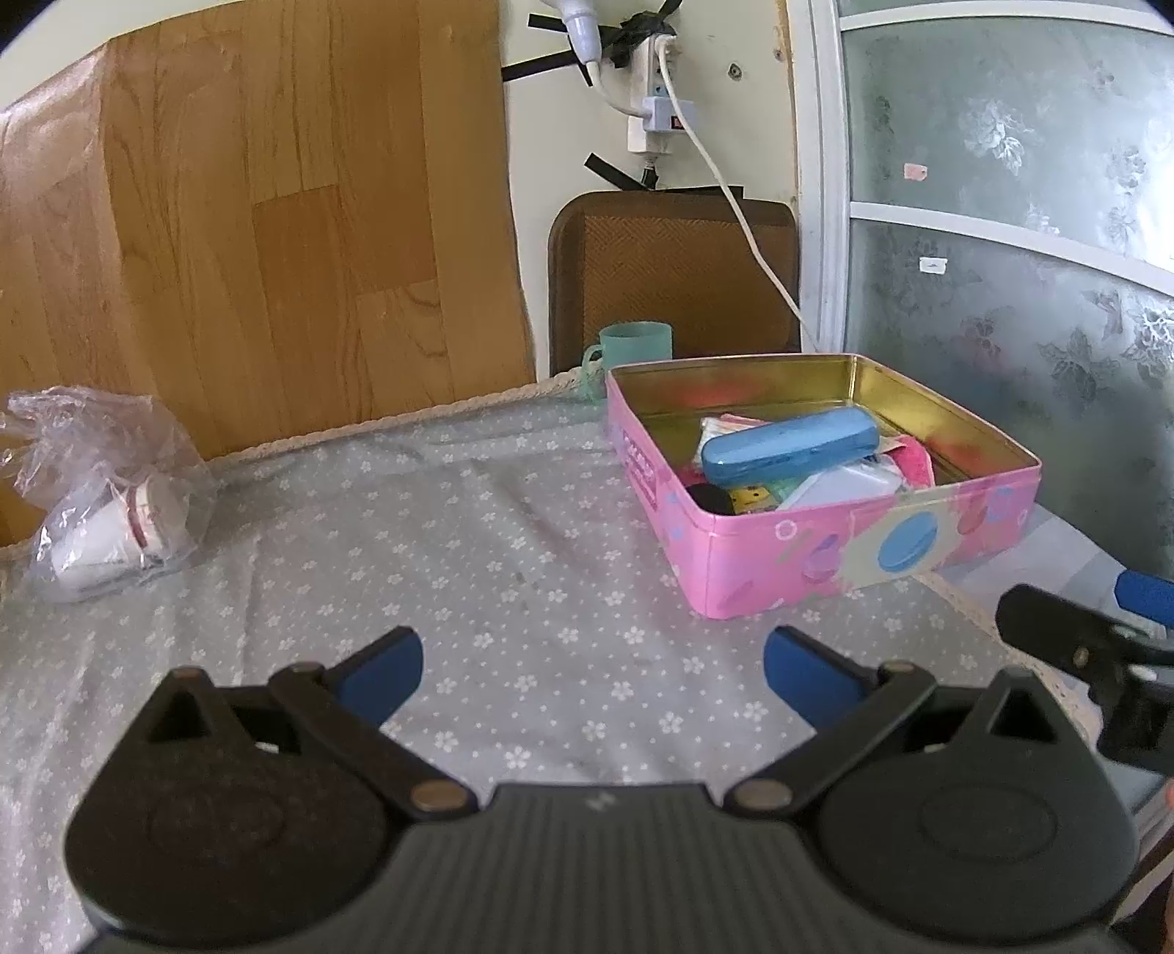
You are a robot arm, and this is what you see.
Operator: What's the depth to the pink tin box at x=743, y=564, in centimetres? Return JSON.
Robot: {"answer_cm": 29.6}
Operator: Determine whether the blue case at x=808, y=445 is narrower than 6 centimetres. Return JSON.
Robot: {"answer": true}
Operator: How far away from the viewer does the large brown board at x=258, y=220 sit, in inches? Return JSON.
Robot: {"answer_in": 15.4}
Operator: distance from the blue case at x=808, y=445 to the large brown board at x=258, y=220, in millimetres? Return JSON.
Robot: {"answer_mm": 533}
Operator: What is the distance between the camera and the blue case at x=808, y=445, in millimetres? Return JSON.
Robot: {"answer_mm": 390}
